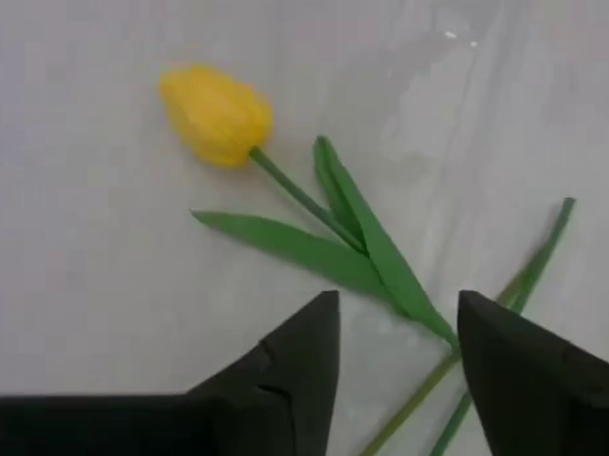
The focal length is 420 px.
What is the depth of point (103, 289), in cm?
17.3
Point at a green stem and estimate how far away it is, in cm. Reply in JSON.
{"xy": [432, 378], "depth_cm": 18.5}
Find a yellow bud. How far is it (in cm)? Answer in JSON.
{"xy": [214, 116], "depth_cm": 16.8}
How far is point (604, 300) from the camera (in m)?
0.205
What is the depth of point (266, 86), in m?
0.200
